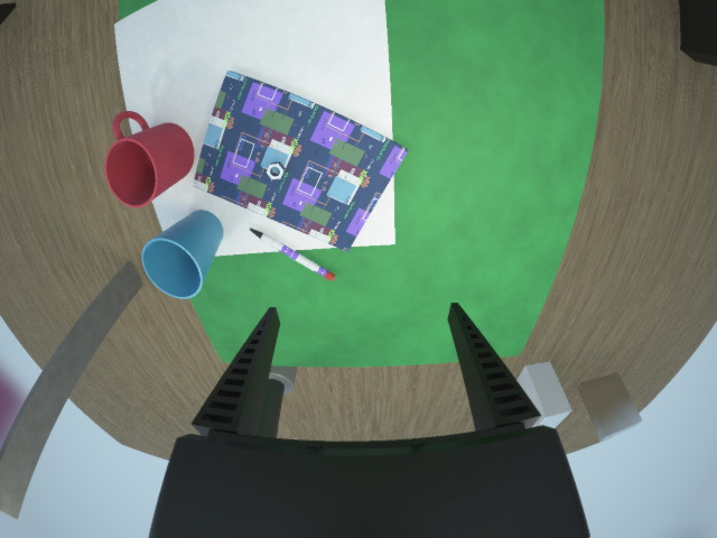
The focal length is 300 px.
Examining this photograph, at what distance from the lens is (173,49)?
0.252 m

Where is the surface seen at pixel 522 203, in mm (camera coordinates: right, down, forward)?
(235, -94, 377)

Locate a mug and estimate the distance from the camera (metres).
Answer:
[138,167], 0.315 metres

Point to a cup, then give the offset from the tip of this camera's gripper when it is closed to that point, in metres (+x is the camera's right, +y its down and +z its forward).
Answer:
(175, 261), offset (-0.264, -0.035, 0.208)

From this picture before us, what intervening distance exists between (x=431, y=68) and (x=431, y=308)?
1.200 feet

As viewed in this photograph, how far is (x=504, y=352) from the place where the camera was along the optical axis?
569mm

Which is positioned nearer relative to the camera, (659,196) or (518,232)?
(518,232)

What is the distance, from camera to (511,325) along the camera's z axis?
1.709ft

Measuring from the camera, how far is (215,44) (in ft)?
0.842

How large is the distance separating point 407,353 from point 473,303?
16.6 centimetres

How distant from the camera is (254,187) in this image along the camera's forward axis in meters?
0.361

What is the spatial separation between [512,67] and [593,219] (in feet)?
4.043

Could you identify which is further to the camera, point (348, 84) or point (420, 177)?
point (420, 177)

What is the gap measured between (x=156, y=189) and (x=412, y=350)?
19.69 inches

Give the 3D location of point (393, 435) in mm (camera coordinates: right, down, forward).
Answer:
(302, 1425, 2274)

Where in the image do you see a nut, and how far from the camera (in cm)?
[276, 175], 34.7 cm

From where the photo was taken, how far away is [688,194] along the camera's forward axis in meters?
0.937

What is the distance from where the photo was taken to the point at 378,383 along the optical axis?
1.776m

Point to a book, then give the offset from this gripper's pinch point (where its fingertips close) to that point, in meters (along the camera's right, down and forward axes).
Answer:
(310,154), offset (-0.060, -0.163, 0.175)

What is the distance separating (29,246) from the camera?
1.172m

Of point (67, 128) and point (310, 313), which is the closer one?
point (310, 313)

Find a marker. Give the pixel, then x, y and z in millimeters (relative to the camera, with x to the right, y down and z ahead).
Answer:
(292, 254), at (-93, -20, 418)
